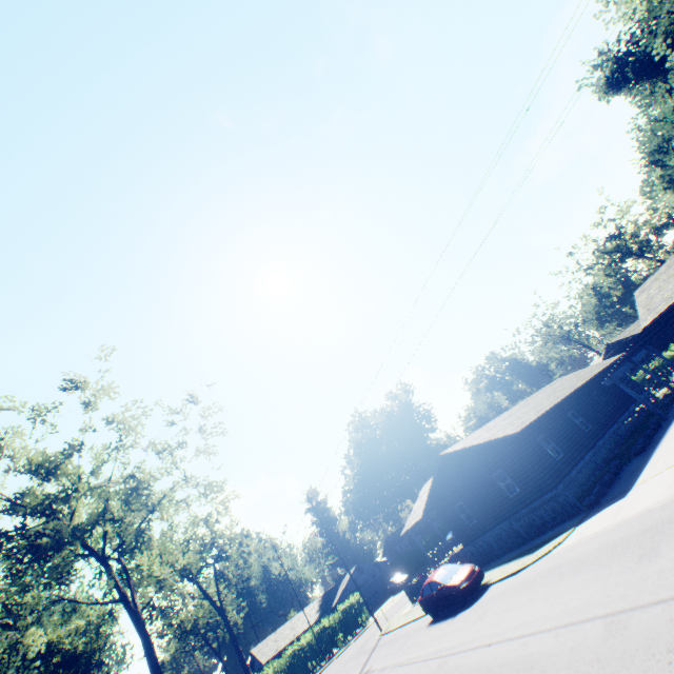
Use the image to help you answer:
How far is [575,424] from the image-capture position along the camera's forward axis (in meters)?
24.2

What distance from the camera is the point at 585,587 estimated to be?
966cm

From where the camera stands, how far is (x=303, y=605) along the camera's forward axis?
244ft

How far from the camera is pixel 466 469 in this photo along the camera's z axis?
24172 millimetres

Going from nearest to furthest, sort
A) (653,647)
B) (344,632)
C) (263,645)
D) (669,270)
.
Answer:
(653,647) < (669,270) < (344,632) < (263,645)

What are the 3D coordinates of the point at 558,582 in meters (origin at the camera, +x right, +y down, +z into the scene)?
(7.35, 8.15, 11.17)

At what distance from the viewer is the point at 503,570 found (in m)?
16.9

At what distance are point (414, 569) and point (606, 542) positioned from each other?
53.9m

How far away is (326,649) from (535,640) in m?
37.8

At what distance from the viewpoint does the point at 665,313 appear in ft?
64.8

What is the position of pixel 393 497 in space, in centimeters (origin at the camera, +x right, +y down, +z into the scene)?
(1191, 3396, 7125)

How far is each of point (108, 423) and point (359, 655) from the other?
2468cm

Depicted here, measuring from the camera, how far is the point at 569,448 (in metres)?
22.2

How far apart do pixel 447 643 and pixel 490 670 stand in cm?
546

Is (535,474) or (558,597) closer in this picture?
(558,597)

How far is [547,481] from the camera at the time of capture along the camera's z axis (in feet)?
64.7

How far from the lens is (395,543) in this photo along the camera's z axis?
64.5 meters

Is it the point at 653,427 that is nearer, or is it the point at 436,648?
the point at 436,648

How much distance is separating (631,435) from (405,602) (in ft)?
79.5

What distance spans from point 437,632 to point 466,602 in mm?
2044

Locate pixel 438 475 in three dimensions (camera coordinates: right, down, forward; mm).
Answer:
(7954, 10838, 26375)

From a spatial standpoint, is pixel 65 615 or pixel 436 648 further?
pixel 65 615

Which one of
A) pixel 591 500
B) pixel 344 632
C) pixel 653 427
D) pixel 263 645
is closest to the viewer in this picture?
pixel 591 500
